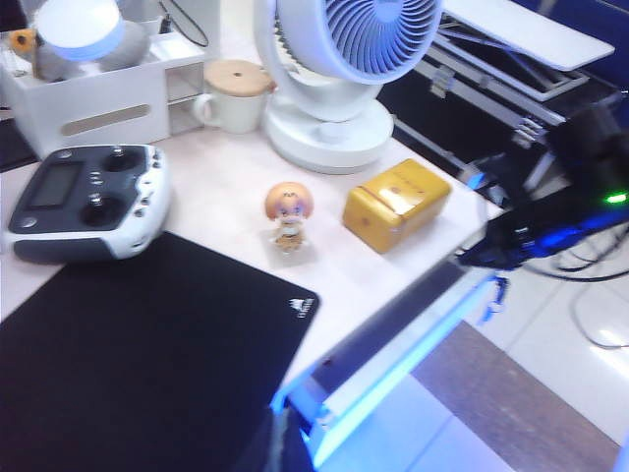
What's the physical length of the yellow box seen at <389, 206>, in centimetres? 14.1 cm or so.
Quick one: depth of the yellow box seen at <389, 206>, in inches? It's about 22.1 in away.
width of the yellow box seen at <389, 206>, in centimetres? Just about 8.8 cm.
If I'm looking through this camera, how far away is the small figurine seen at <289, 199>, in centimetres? Estimated at 49.1 cm.
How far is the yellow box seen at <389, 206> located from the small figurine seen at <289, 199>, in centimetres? Estimated: 14.1 cm.
